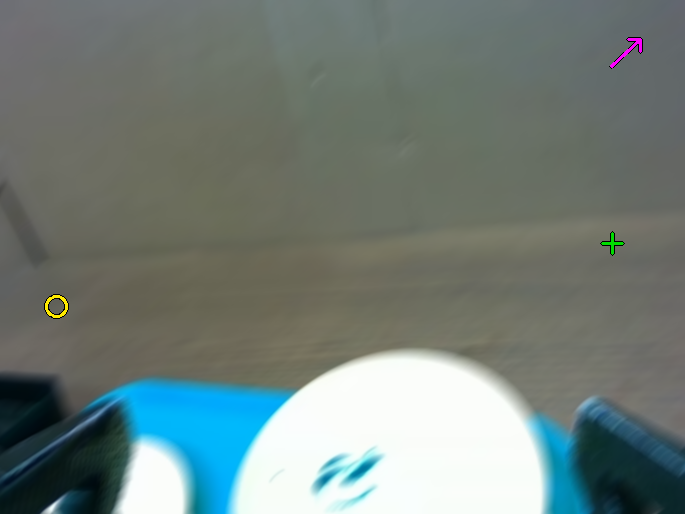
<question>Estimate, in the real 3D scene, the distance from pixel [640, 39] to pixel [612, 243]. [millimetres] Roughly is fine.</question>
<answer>217 millimeters</answer>
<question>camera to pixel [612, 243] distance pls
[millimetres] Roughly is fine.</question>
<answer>509 millimeters</answer>
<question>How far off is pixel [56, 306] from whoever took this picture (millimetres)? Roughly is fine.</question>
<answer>737 millimeters</answer>
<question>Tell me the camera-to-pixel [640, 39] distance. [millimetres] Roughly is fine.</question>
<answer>478 millimeters</answer>
